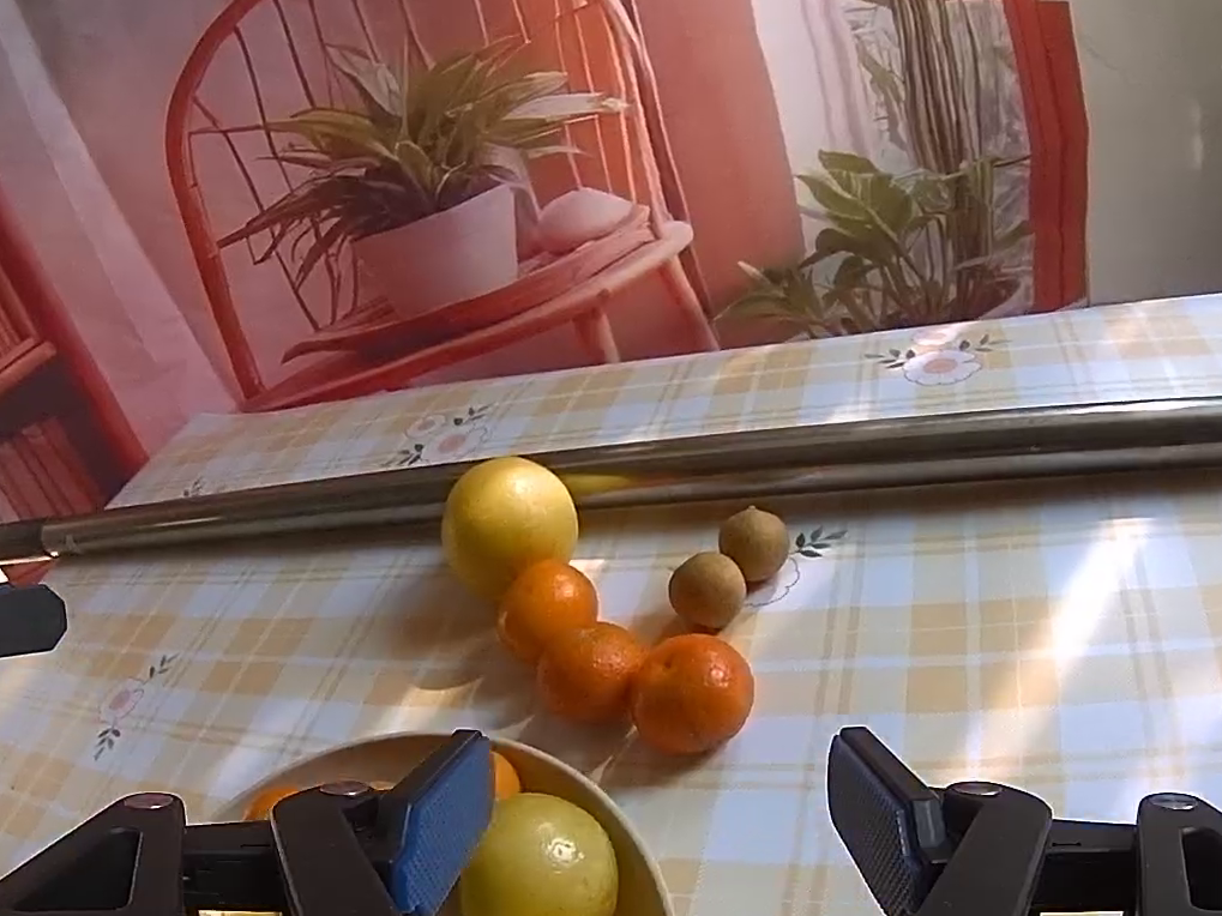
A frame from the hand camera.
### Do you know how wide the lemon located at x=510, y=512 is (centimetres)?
5.6 cm.

